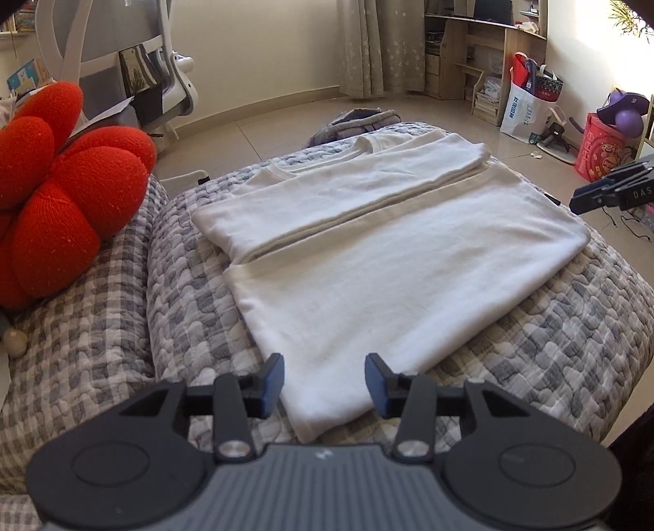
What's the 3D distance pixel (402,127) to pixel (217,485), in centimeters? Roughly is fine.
approx. 57 cm
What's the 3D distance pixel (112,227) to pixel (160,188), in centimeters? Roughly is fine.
approx. 28 cm
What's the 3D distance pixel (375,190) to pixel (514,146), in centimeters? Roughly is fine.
approx. 160 cm
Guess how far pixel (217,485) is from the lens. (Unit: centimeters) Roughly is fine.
approx. 5 cm
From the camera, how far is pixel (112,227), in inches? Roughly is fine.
approx. 13 in
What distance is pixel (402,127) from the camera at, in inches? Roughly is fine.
approx. 19 in
